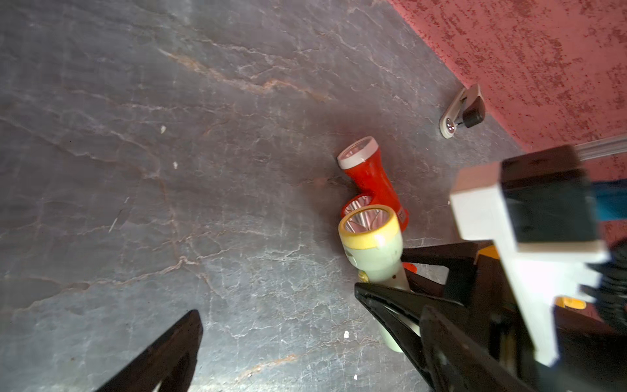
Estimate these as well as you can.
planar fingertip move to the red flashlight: 52mm to the right / 14mm up
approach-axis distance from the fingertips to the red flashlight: 161mm
